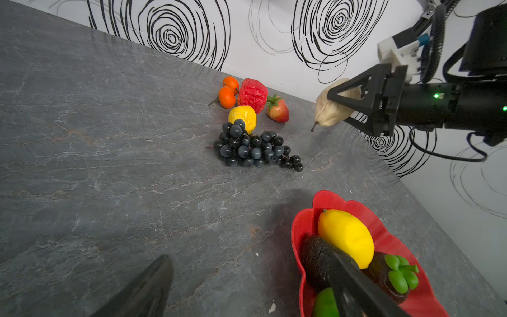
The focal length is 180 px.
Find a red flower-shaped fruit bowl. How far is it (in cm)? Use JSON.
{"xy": [421, 304], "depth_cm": 25.1}
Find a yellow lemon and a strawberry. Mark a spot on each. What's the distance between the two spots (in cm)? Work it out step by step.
Yellow lemon: at (342, 229), depth ~ 23.8 cm
Strawberry: at (277, 107), depth ~ 43.6 cm
Gap across the image ~ 21.7 cm
Depth gap = 43.6 - 23.8 = 19.8 cm
Straight-line distance = sqrt(gap across the image**2 + depth gap**2) = sqrt(21.7**2 + 19.8**2) = 29.4 cm
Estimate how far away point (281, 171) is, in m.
0.35
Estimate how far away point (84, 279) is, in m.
0.15
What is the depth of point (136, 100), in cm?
29.9
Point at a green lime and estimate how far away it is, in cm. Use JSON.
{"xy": [324, 306], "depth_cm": 16.7}
